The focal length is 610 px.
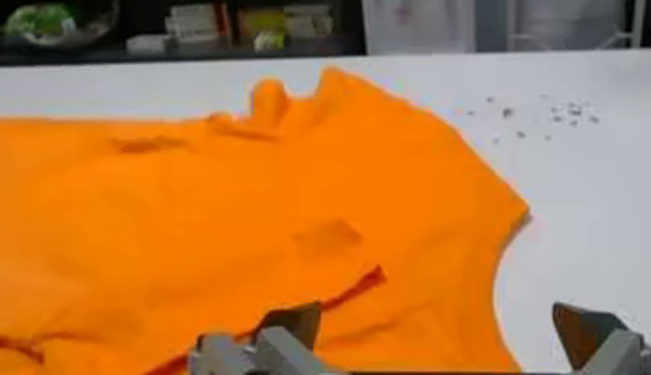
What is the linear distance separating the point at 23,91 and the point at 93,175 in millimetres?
264

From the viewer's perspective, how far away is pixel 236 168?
0.46 meters

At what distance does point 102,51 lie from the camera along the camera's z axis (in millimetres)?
2024

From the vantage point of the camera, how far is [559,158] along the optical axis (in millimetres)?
408

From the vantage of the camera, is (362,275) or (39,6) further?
(39,6)

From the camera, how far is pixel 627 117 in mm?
447

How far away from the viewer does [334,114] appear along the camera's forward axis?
1.695 ft

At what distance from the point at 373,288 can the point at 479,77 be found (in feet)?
1.03

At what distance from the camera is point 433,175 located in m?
0.41

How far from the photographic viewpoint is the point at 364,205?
0.39m

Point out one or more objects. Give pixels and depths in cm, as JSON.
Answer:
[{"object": "shirt", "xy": [143, 236], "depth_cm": 39.4}]

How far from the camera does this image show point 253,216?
397mm

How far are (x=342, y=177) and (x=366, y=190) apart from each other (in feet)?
0.09

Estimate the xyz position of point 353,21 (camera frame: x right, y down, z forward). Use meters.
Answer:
(0.092, -0.522, 1.904)

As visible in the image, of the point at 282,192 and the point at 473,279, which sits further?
the point at 282,192

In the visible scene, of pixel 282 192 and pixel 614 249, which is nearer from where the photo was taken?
pixel 614 249

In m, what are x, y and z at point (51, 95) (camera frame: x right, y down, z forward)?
(-0.276, -0.094, 0.659)

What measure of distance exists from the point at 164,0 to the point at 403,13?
3.000 ft
